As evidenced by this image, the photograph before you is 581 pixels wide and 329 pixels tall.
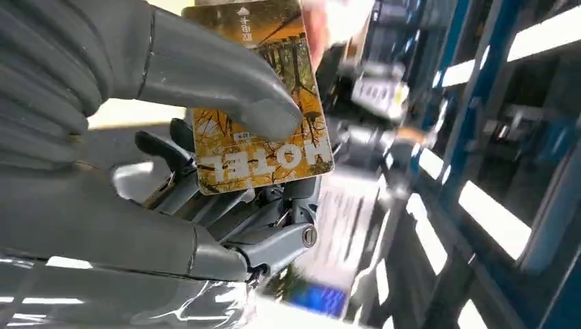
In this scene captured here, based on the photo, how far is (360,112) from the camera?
78.96 inches

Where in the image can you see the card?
(273, 148)
